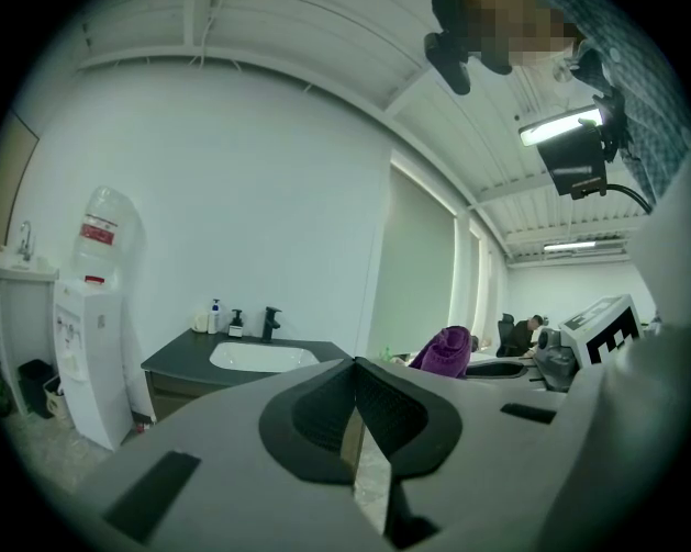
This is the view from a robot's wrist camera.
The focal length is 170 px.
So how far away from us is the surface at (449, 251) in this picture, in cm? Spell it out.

Two hundred thirty-two centimetres.

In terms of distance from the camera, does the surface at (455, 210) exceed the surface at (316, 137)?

Yes.

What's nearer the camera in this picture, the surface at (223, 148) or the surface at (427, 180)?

The surface at (223, 148).

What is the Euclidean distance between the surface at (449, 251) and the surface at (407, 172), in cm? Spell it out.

One hundred thirty-five centimetres.

